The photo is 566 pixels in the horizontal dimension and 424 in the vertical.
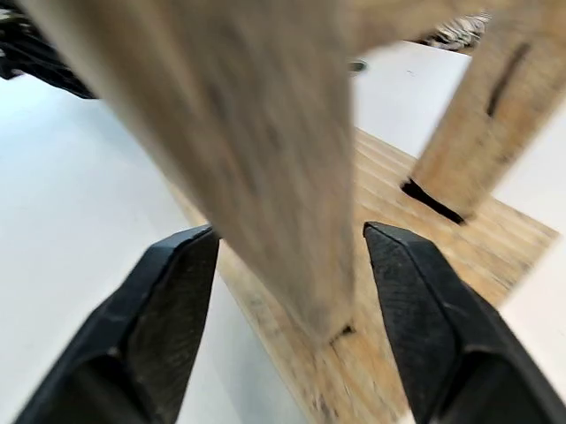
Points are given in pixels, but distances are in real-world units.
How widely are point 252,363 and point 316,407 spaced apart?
0.112ft

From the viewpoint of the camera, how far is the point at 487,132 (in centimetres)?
13.5

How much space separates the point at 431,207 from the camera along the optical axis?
19.0 centimetres

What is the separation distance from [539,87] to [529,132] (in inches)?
0.90

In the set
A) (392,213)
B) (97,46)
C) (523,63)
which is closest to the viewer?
(97,46)

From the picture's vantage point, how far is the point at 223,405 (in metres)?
0.118

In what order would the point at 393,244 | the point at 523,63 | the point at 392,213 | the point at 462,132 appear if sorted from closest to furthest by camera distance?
the point at 393,244, the point at 523,63, the point at 462,132, the point at 392,213

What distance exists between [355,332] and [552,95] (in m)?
0.135

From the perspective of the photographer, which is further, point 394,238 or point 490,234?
point 490,234

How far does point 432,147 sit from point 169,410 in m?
0.179

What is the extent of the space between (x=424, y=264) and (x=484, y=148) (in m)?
0.115

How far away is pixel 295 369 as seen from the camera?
0.124 meters

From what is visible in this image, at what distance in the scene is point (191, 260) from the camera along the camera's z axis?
2.92 inches

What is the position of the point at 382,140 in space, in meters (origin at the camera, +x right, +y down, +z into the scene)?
(0.087, -0.076, 0.250)

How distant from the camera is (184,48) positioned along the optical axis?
0.155ft

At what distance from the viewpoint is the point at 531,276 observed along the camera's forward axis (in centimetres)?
14.8

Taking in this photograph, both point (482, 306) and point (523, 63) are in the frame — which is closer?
point (482, 306)

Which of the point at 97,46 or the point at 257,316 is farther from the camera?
the point at 257,316

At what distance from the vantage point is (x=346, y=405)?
0.113 m

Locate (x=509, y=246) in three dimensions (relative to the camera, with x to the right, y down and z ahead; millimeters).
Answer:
(134, 15, 163)

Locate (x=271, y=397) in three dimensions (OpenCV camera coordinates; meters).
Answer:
(-0.007, 0.078, 0.118)

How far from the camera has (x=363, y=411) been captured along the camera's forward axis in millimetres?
111

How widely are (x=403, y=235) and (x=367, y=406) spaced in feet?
0.262
